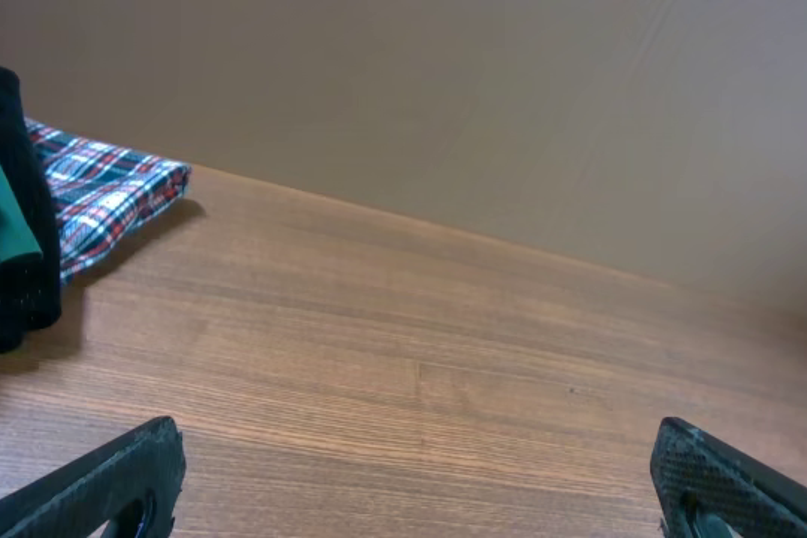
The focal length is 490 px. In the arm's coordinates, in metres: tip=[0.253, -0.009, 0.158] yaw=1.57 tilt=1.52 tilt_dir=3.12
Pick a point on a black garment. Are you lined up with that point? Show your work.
Black garment: at (5, 305)
Going straight down, the gripper lands: below the image
Gap right in the image: about -0.198 m
Gap up in the image: about 0.155 m
Image right, in the arm's axes = (cos(yaw), sin(yaw)) = (cos(1.57), sin(1.57)) = (0.001, 1.000)
Image up, in the arm's axes = (-sin(yaw), cos(yaw)) = (-1.000, 0.001)
Move = gap right * image right + gap up * image up = -0.198 * (0.001, 1.000) + 0.155 * (-1.000, 0.001) = (-0.155, -0.198) m
Goal = tip + move = (0.253, -0.009) + (-0.155, -0.198) = (0.098, -0.207) m
Length of the move = sqrt((-0.155)^2 + (-0.198)^2) = 0.251 m
Lined up (within 0.02 m)? 0.251 >= 0.02, so no
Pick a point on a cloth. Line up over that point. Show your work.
Cloth: at (117, 184)
Going straight down, the gripper lands: below the image
Gap right in the image: about -0.229 m
Gap up in the image: about 0.327 m
Image right, in the arm's axes = (cos(yaw), sin(yaw)) = (cos(1.57), sin(1.57)) = (0.001, 1.000)
Image up, in the arm's axes = (-sin(yaw), cos(yaw)) = (-1.000, 0.001)
Move = gap right * image right + gap up * image up = -0.229 * (0.001, 1.000) + 0.327 * (-1.000, 0.001) = (-0.327, -0.229) m
Goal = tip + move = (0.253, -0.009) + (-0.327, -0.229) = (-0.074, -0.238) m
Length of the move = sqrt((-0.327)^2 + (-0.229)^2) = 0.399 m
Lined up already (within 0.02 m)? 0.399 >= 0.02, so no
